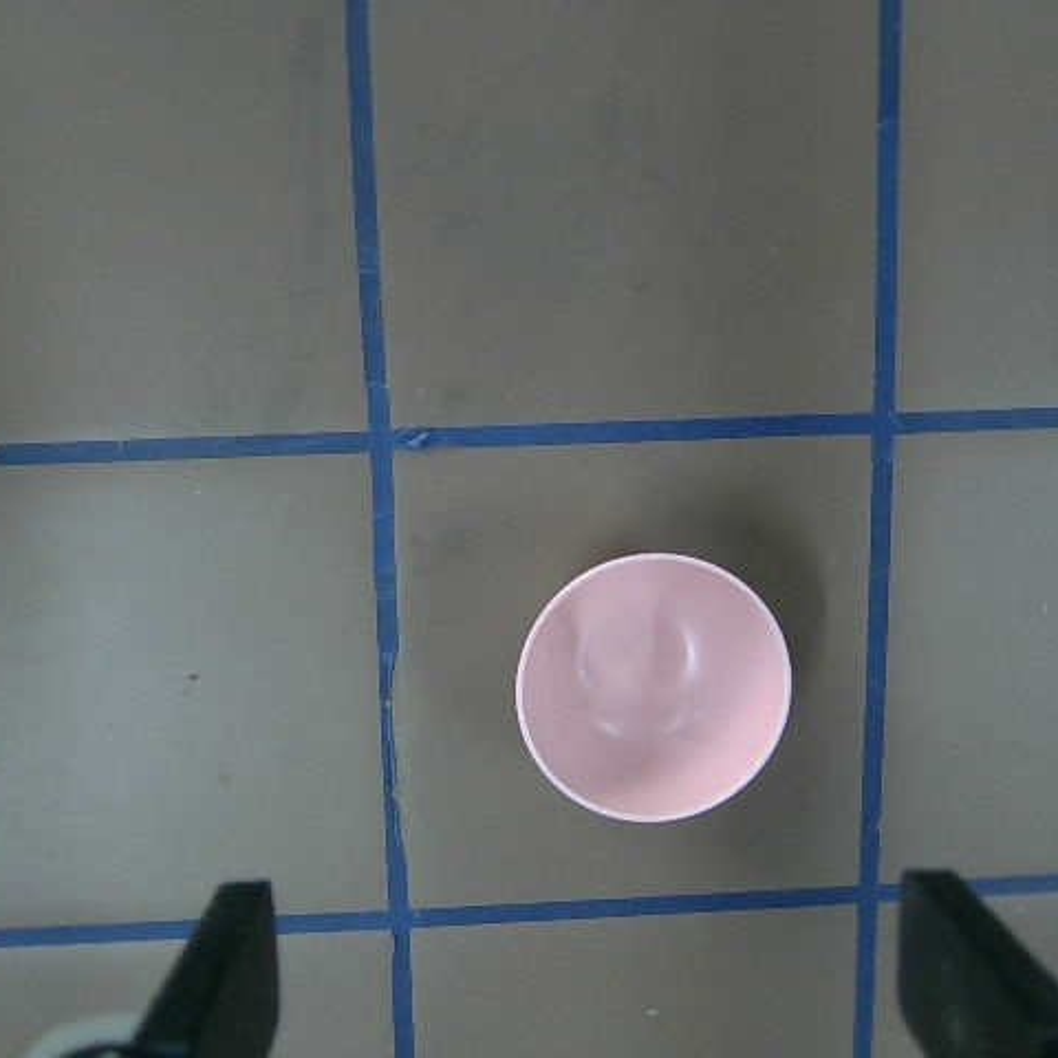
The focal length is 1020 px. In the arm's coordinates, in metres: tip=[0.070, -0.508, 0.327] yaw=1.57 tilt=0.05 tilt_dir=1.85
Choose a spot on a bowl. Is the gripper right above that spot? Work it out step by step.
Bowl: at (655, 682)
Going straight down, the gripper lands at: (503, 593)
Gap right in the picture ≈ 0.073 m
Gap up in the picture ≈ -0.046 m
Picture right, in the arm's axes = (cos(yaw), sin(yaw)) = (cos(1.57), sin(1.57)) = (0.001, 1.000)
Picture up, in the arm's axes = (-sin(yaw), cos(yaw)) = (-1.000, 0.001)
Move = gap right · picture right + gap up · picture up = 0.073 · (0.001, 1.000) + (-0.046) · (-1.000, 0.001) = (0.046, 0.073) m
Target = tip + move = (0.070, -0.508) + (0.046, 0.073) = (0.116, -0.435) m
Distance to move = √(0.046² + 0.073²) = 0.086 m
Lined up (within 0.02 m)? 0.086 ≥ 0.02, so no
